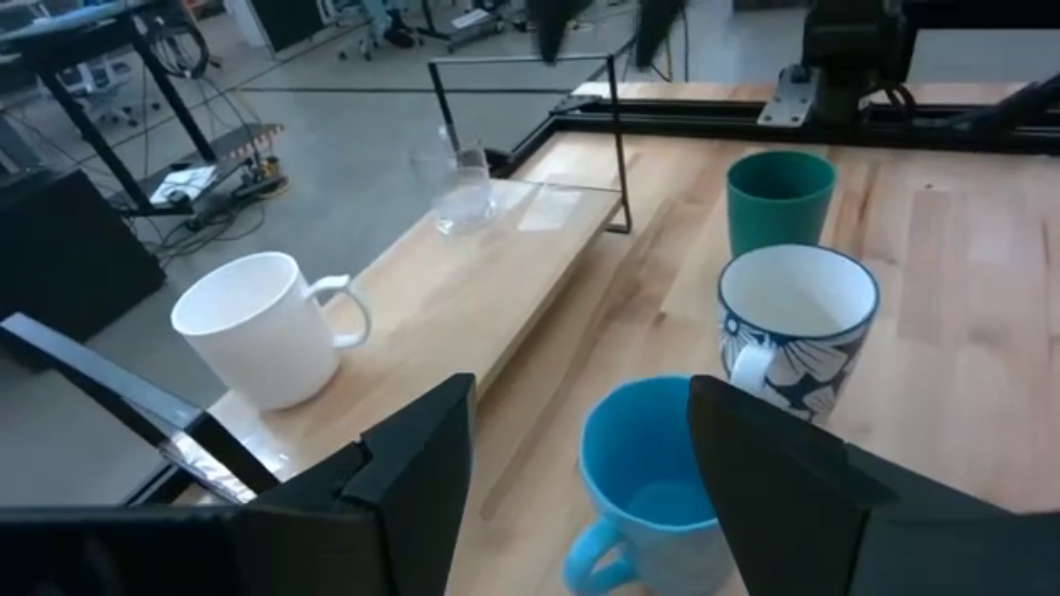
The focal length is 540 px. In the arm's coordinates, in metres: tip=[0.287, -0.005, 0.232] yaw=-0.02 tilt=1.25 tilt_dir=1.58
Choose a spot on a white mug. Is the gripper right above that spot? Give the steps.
White mug: pixel (265, 325)
Where the gripper would land: below the image
Offset right in the image ≈ -0.199 m
Offset up in the image ≈ 0.187 m
Image right, in the arm's axes = (cos(yaw), sin(yaw)) = (cos(-0.02), sin(-0.02)) = (1.000, -0.020)
Image up, in the arm's axes = (-sin(yaw), cos(yaw)) = (0.020, 1.000)
Move = offset right × image right + offset up × image up = -0.199 × (1.000, -0.020) + 0.187 × (0.020, 1.000) = (-0.195, 0.191) m
Goal = tip + move = (0.287, -0.005) + (-0.195, 0.191) = (0.092, 0.186) m
Length of the move = √((-0.195)² + 0.191²) = 0.273 m
Lined up (within 0.02 m)? 0.273 ≥ 0.02, so no
